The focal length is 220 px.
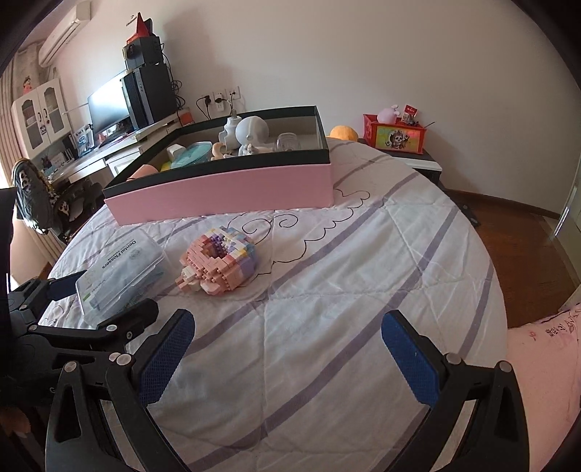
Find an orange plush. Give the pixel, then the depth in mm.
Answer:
(341, 133), 969 mm

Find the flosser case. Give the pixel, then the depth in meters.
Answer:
(122, 274), 0.138 meters

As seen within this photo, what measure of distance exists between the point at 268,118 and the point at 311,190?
24.3 centimetres

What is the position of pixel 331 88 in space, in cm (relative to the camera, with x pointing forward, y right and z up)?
(102.2, 26.0, 92.0)

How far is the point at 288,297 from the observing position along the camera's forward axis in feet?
0.476

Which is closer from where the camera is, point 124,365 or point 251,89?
point 124,365

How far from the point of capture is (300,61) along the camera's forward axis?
3.035ft

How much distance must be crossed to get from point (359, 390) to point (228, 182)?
0.195 meters

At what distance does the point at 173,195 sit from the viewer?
211mm

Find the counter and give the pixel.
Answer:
[363,291]

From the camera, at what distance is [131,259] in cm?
14.6

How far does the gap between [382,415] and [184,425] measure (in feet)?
0.355

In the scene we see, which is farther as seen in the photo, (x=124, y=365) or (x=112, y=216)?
(x=112, y=216)

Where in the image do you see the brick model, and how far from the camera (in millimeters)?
(218, 261), 146 millimeters

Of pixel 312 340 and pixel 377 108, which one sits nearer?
pixel 312 340

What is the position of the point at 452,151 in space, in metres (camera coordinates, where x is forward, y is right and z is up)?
(1.119, 1.145, 0.671)

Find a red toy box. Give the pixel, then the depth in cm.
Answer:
(396, 136), 97.9 cm

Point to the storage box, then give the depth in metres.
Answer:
(225,189), 0.205 metres

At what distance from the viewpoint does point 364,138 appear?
1.182m

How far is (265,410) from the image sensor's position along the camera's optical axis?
0.313 ft

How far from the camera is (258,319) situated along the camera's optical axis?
13.6 cm

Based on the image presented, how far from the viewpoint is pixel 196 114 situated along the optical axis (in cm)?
118.2

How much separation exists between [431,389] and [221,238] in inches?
6.32
